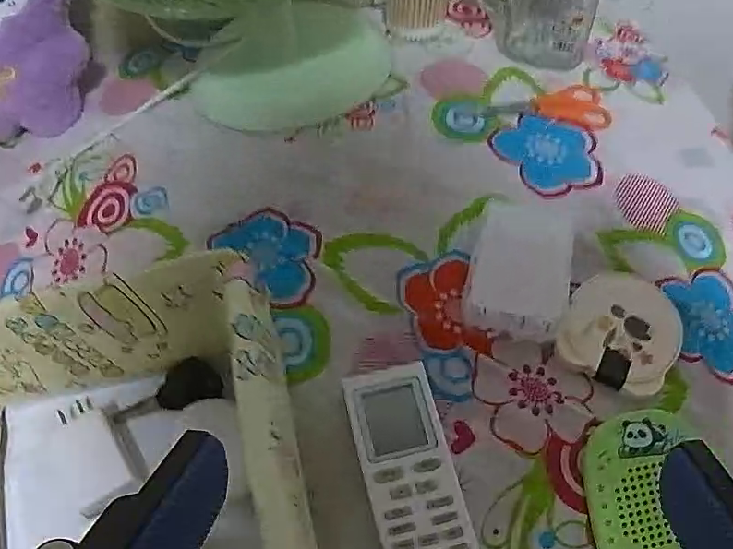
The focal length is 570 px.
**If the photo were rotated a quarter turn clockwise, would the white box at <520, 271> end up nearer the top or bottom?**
Bottom

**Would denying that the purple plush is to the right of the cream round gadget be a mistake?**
No

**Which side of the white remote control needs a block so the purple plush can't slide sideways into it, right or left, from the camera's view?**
Left

